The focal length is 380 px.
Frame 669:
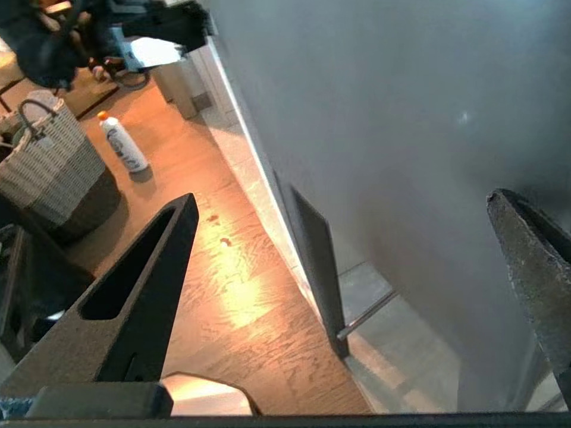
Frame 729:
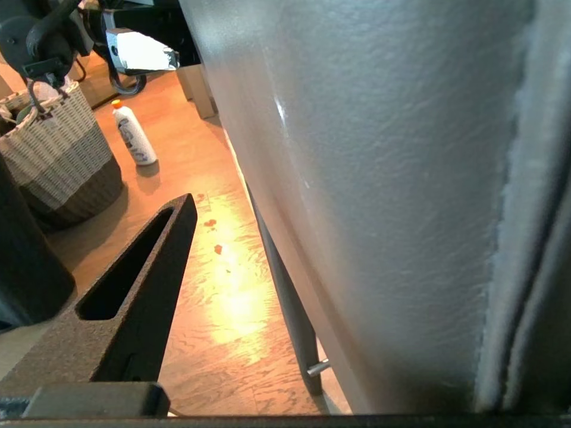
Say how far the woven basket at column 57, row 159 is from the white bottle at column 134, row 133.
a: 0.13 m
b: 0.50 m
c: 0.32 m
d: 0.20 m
c
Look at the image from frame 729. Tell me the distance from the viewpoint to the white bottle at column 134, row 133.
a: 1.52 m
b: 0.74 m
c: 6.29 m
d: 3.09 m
a
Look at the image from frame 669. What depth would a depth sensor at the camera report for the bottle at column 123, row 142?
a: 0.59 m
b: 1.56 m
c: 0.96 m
b
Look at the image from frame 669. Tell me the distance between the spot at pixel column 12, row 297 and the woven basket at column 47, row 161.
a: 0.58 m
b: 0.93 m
b
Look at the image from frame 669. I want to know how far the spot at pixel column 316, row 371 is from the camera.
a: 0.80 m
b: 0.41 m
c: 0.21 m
a
